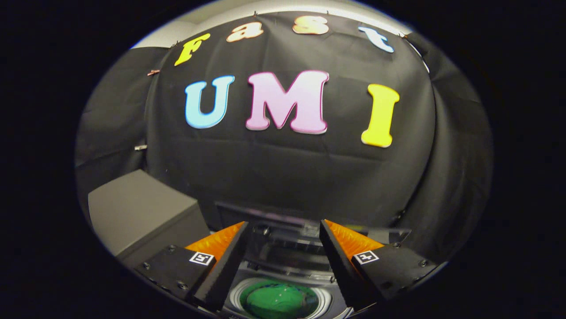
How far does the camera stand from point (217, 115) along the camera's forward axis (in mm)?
749

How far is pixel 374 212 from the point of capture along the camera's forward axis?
76.0 centimetres

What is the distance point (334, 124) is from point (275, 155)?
349mm

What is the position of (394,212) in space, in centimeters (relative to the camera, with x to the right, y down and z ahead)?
(72.9, 36.7, 73.4)

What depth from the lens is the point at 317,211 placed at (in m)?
0.82

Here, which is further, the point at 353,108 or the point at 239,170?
the point at 239,170

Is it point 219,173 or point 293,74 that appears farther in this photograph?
point 219,173

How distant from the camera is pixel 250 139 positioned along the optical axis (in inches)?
29.63

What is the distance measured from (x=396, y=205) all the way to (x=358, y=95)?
793 millimetres

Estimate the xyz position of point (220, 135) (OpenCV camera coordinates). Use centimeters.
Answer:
(-39.3, -20.2, 78.3)

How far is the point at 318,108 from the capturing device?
2.079ft

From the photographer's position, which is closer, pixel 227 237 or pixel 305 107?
pixel 227 237

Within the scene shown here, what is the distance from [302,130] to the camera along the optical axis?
0.69 m

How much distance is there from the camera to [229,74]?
2.143 feet

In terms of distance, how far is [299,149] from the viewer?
2.366 ft

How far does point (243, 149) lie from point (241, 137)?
81 mm

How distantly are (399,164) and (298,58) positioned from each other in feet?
2.82
